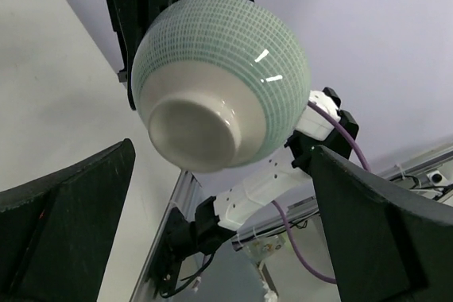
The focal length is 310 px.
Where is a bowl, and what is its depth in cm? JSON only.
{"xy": [220, 73], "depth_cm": 14.9}
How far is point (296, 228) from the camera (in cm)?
96.1
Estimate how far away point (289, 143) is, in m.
0.538
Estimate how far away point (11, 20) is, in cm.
54.4
